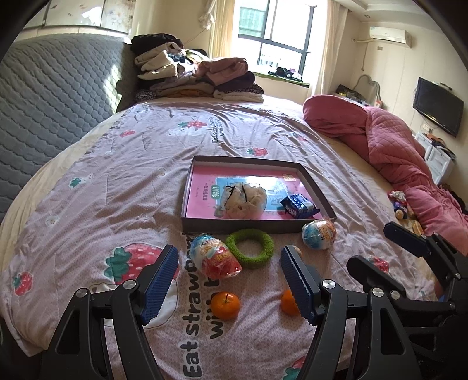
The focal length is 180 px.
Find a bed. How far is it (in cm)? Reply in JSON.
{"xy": [87, 181], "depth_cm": 34.7}
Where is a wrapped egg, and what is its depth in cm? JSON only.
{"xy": [216, 258], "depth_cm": 21.8}
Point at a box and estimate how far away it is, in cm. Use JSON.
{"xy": [257, 226], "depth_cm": 30.6}
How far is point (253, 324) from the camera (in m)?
0.20
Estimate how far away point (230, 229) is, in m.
0.31
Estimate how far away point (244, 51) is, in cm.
247.8
